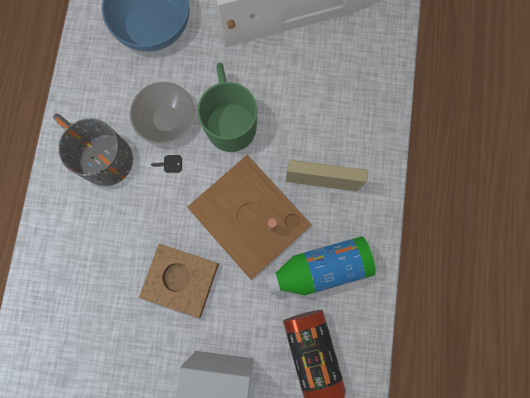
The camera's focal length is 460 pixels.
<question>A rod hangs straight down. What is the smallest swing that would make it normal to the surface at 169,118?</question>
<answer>About 0°.</answer>
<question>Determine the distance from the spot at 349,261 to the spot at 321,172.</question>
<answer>About 12 centimetres.</answer>
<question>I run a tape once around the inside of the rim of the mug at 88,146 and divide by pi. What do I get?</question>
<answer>About 7 centimetres.</answer>
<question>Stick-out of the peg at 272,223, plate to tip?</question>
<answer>About 5 centimetres.</answer>
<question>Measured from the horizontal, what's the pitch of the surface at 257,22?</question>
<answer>About 90°.</answer>
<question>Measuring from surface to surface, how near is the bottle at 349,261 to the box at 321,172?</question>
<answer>About 7 centimetres.</answer>
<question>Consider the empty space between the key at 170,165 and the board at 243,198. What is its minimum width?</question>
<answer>About 5 centimetres.</answer>
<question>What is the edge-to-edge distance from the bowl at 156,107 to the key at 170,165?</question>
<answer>About 2 centimetres.</answer>
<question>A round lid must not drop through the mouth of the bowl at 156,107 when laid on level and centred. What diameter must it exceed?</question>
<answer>About 9 centimetres.</answer>
